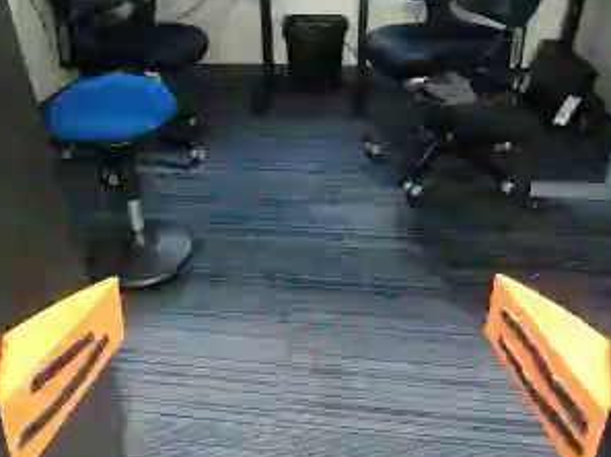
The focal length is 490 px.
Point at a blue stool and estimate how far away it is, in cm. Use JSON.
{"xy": [108, 112], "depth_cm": 120.8}
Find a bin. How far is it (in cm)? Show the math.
Pixel: (313, 36)
Opposite edges: (286, 52), (342, 52)
Apparent size = 342 - 286 = 56 px
Actual size ≈ 31.7 cm
Distance from the camera = focal length * actual size / apparent size = 490 * 31.7 / 56 = 277.4 cm
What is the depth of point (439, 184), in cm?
193.4
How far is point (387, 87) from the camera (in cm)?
289.8
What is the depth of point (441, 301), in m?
1.379
